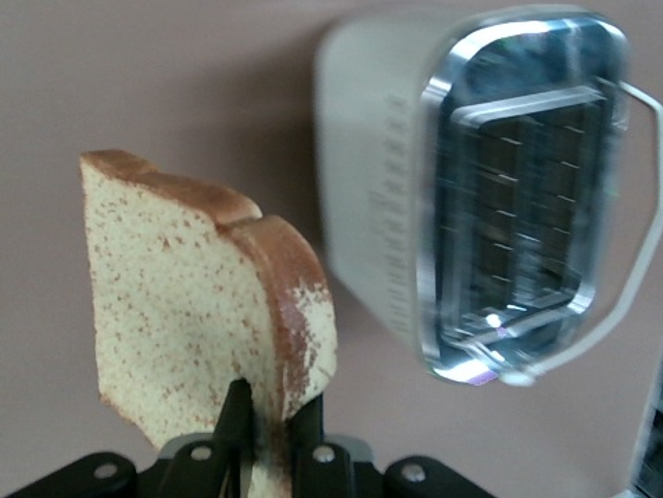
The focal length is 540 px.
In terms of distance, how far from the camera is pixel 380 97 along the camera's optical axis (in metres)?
0.331

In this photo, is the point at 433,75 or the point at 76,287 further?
the point at 76,287

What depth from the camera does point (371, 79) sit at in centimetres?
34.1

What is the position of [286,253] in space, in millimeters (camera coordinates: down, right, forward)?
(1, -11, 134)

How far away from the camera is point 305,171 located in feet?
1.539

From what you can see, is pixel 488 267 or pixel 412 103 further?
pixel 488 267

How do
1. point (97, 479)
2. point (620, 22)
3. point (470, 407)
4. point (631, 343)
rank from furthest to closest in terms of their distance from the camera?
point (631, 343)
point (470, 407)
point (620, 22)
point (97, 479)

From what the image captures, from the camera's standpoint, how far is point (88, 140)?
0.386 metres

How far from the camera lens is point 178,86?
1.302 ft

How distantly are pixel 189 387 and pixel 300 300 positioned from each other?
0.189ft

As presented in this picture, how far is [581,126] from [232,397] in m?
0.302

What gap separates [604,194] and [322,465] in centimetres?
32.9

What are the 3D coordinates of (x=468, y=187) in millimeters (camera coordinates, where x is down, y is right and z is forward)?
(-36, 81, 319)

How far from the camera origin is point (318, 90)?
16.62 inches

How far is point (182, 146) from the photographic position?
41.6 centimetres

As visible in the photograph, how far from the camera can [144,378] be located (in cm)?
18.0

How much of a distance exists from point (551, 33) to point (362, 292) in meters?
0.229

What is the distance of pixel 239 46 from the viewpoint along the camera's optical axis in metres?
0.404

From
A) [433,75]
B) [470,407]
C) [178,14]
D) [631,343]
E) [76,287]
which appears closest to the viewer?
[433,75]

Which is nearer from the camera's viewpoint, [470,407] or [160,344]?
[160,344]

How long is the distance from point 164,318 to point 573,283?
12.99 inches

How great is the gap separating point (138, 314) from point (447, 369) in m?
0.250

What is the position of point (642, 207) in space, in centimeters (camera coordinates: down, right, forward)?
(-5.3, 39.2, 68.2)
